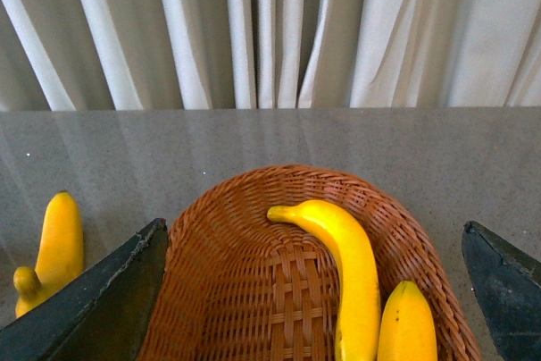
the wicker basket at (224, 290) depth value: 0.323 meters
lateral correction for the wicker basket at (224, 290): left
vertical aim offset for the wicker basket at (224, 290), gripper frame: down: 0.203 meters
